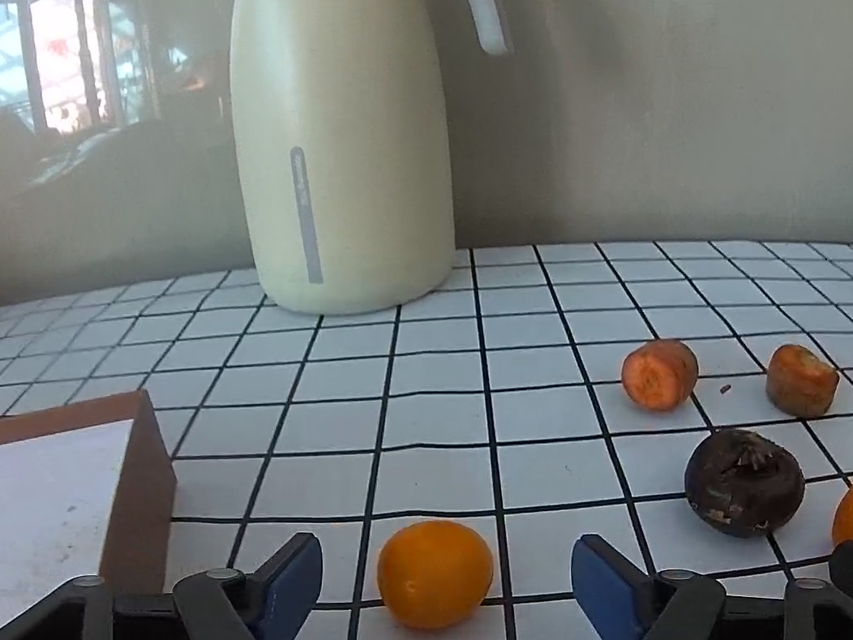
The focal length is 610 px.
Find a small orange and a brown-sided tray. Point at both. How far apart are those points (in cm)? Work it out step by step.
Small orange: at (436, 574), depth ≈ 16.1 cm
Brown-sided tray: at (144, 479), depth ≈ 19.1 cm
Difference in the image plane ≈ 10.4 cm
Depth difference = 19.1 - 16.1 = 3.0 cm
Total distance = sqrt(difference in the image plane^2 + depth difference^2) = sqrt(10.4^2 + 3.0^2) = 10.8 cm
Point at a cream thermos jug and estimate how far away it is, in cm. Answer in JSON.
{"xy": [345, 105], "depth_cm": 29.7}
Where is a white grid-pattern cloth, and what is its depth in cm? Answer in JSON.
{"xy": [447, 367], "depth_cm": 30.2}
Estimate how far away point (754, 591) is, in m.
0.17
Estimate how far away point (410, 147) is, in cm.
32.5
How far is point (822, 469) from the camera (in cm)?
21.3
